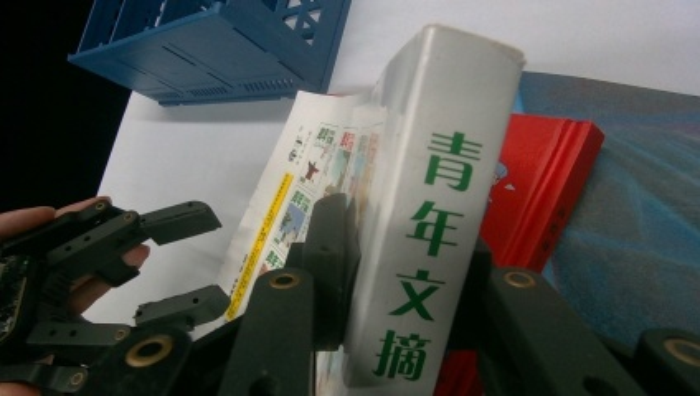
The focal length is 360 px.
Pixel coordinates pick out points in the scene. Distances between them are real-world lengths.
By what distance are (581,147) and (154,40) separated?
25.9 cm

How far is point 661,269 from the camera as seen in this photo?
111mm

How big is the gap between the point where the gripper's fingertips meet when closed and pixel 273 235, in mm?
106

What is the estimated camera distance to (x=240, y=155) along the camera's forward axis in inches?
12.01

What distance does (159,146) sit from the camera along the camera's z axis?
0.394 meters

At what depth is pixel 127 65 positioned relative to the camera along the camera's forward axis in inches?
12.20

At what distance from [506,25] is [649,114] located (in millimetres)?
102

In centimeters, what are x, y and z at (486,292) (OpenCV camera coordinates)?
(2.8, 1.9, 7.3)

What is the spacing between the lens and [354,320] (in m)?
0.071

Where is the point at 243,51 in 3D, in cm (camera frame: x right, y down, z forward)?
(-6.6, -9.2, 22.4)

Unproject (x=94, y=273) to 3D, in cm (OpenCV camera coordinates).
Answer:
(-16.1, 4.7, 22.5)

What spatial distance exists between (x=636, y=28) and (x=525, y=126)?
0.291ft

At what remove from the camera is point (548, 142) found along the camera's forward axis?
0.395 feet

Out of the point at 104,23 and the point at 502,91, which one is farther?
the point at 104,23

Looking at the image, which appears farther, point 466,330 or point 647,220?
point 647,220

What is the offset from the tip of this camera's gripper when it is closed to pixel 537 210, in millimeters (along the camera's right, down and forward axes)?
(53, -3, 5)

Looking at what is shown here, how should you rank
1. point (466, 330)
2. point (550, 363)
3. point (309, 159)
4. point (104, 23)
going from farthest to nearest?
point (104, 23)
point (309, 159)
point (466, 330)
point (550, 363)

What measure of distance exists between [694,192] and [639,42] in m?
0.086

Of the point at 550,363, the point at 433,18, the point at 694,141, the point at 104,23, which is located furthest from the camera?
the point at 104,23

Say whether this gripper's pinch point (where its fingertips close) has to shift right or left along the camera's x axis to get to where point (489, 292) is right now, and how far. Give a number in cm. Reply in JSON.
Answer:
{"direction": "right", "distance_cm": 1.9}

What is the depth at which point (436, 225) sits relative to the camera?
0.065 metres

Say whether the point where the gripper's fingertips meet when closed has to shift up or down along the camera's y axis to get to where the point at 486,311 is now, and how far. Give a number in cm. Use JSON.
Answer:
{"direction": "down", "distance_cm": 1.7}

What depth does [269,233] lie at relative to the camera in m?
0.206

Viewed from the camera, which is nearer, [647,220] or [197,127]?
[647,220]

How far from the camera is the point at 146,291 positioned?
34.1 cm

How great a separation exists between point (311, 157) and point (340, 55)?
113 millimetres
